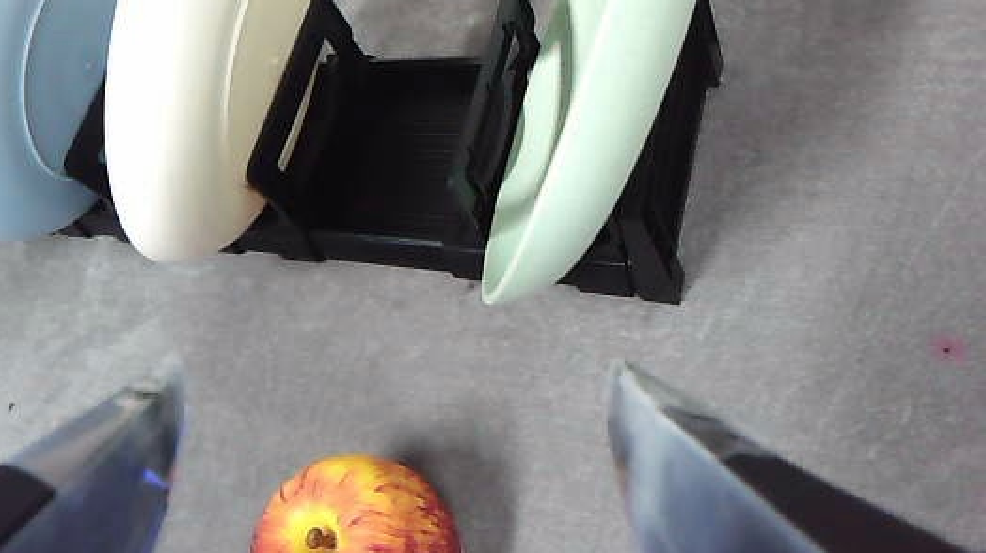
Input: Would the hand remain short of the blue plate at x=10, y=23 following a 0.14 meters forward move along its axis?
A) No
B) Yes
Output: B) Yes
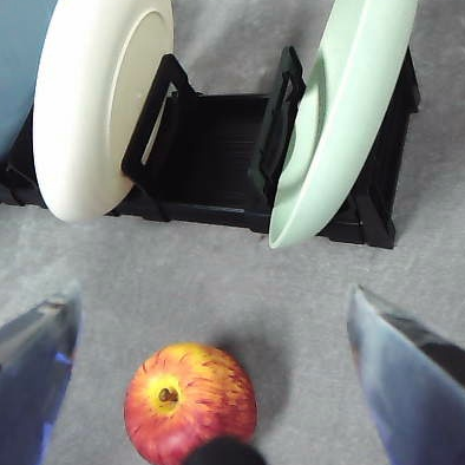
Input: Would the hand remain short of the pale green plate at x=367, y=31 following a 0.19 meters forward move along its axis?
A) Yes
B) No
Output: B) No
